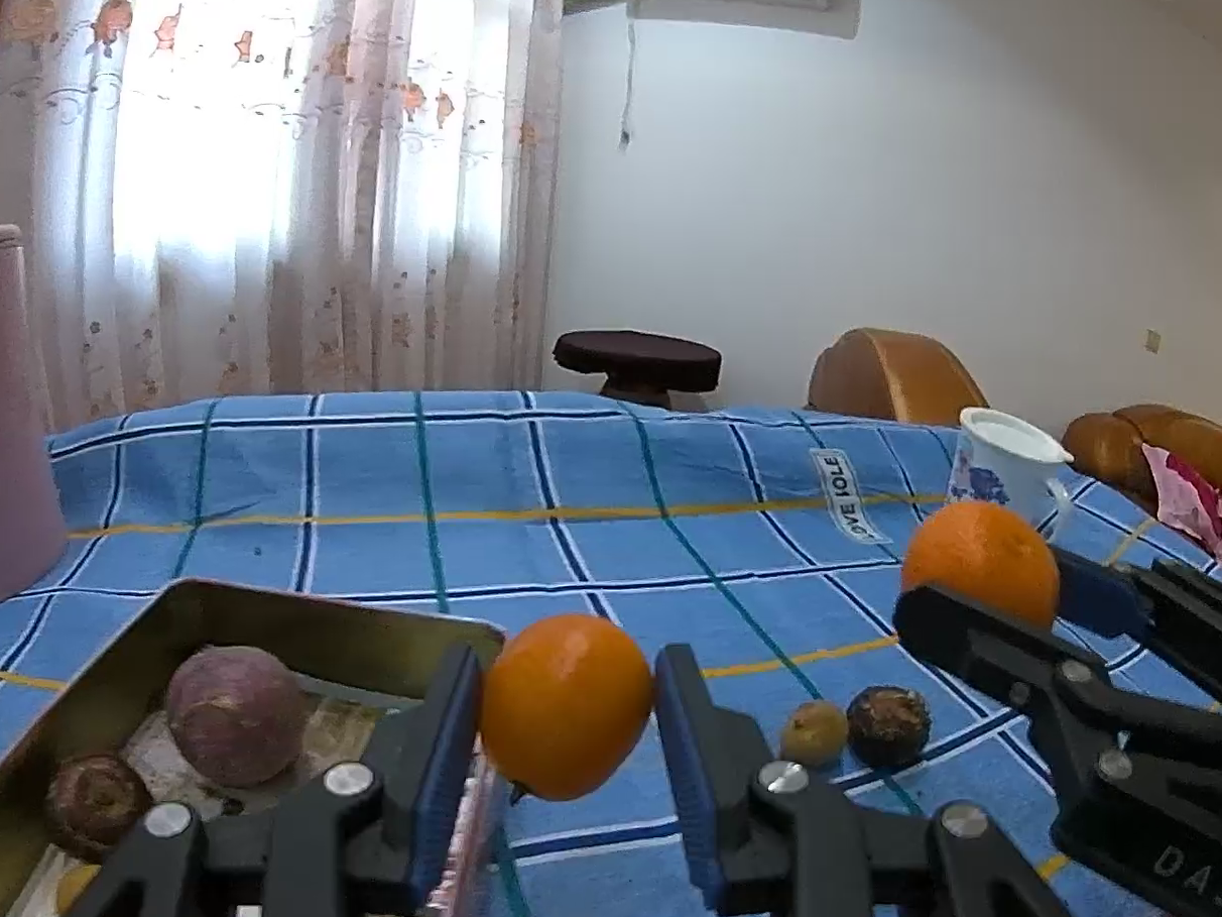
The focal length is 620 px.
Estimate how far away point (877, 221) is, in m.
2.105
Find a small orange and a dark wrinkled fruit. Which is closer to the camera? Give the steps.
Small orange: at (571, 683), depth ~ 11.2 cm
Dark wrinkled fruit: at (889, 720), depth ~ 21.8 cm
Depths: 11.2 < 21.8
Answer: small orange
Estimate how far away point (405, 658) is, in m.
0.231
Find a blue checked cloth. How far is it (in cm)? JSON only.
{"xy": [509, 510], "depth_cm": 39.8}
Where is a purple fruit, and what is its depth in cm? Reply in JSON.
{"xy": [234, 706], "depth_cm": 16.5}
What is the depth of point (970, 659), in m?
0.108
